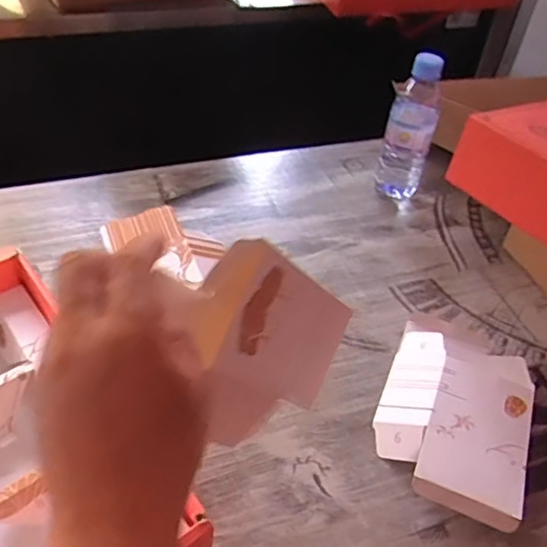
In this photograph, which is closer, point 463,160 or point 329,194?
point 463,160

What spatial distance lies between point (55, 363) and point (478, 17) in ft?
3.812

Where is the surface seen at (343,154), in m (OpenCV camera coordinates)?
(0.100, -0.172, 0.833)

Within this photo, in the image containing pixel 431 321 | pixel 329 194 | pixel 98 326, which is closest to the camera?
pixel 98 326

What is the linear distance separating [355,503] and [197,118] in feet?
3.148

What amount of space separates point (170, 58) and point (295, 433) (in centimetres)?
80.7

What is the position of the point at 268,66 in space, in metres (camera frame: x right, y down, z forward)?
(-0.009, -0.397, 1.107)

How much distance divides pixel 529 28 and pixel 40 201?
0.931m

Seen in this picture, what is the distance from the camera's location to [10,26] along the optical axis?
101.0 centimetres

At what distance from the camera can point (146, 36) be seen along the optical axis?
1024 mm

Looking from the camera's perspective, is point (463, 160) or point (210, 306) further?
point (463, 160)

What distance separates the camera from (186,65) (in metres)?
1.095

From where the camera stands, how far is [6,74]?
1.145 meters

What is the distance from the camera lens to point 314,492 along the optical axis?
1.558 feet

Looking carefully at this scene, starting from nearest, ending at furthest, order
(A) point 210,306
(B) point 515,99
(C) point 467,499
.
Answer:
(A) point 210,306 → (C) point 467,499 → (B) point 515,99

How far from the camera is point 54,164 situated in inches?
54.49

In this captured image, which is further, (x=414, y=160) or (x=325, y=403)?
(x=414, y=160)

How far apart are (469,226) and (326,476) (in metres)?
0.410

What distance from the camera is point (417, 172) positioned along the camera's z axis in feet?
2.468

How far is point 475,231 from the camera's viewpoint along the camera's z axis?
745 millimetres

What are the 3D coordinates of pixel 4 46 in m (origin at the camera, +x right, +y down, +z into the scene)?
(-0.509, -0.428, 1.089)

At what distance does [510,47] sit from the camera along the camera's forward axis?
3.644 feet

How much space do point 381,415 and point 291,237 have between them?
259 millimetres
